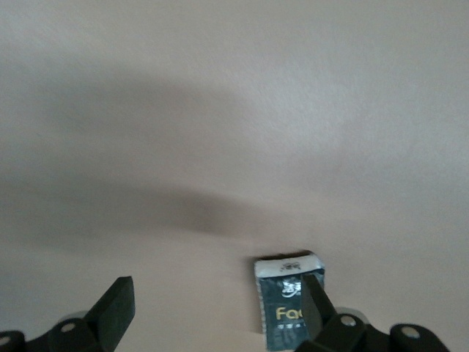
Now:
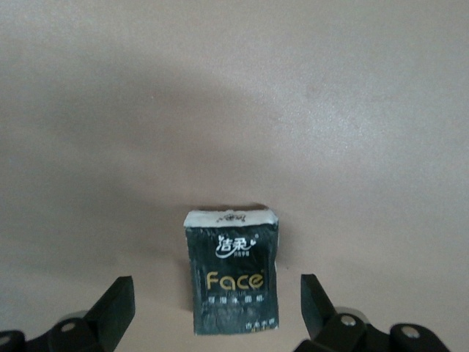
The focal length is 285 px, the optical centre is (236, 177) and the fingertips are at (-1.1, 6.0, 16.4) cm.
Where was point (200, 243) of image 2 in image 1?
[270, 288]
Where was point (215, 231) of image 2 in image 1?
[281, 279]
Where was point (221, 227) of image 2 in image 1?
[285, 276]
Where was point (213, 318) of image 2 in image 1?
[281, 339]
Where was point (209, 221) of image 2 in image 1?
[274, 271]
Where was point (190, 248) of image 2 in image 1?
[263, 292]
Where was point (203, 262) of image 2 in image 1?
[274, 301]
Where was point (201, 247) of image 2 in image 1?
[271, 291]
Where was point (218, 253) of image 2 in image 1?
[285, 294]
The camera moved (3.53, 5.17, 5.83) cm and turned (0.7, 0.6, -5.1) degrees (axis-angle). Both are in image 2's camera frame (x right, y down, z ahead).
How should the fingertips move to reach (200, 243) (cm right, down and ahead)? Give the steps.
Match in image 1: (270, 288)
Lens distortion: small
Corrected for the turn = (270, 288) rotated by (-0.7, -0.6, 5.1) degrees = (257, 294)
Parallax in x = 257 - 200 = 57 px
Pixels from centre = 257 - 236 = 21 px
Depth = (focal length · move right - pixels from centre · move ahead) / parallax = (285 · 3.53 - 21 · 5.83) / 57 = (1006.05 - 122.43) / 57 = 883.62 / 57 = 15.5 cm
Right of the camera = (x - centre x) · depth / focal length = (200 - 236) · 15.5 / 285 = -2.0 cm
Down from the camera = (y - centre y) · depth / focal length = (243 - 177) · 15.5 / 285 = 3.6 cm
Offset = (right, down, depth) - fingertips = (-2.0, 3.6, 15.5) - (-1.1, 6.0, 16.4) = (-0.9, -2.4, -0.9) cm
Would the fingertips close on that exact spot? no
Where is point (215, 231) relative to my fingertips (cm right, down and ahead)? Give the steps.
Match in image 1: (281, 279)
Lens distortion: small
Corrected for the turn = (281, 279) rotated by (-0.7, -0.6, 5.1) degrees = (269, 286)
Parallax in y = 286 - 231 = 55 px
Pixels from centre = 286 - 177 = 109 px
Depth = (focal length · move down - pixels from centre · move ahead) / parallax = (285 · 5.17 - 109 · 5.83) / 55 = (1473.45 - 635.47) / 55 = 837.98 / 55 = 15.2 cm
Right of the camera = (x - centre x) · depth / focal length = (215 - 236) · 15.2 / 285 = -1.1 cm
Down from the camera = (y - centre y) · depth / focal length = (231 - 177) · 15.2 / 285 = 2.9 cm
Offset = (right, down, depth) - fingertips = (-1.1, 2.9, 15.2) - (-1.1, 6.0, 16.4) = (0.0, -3.1, -1.2) cm
Would the fingertips close on that exact spot? no
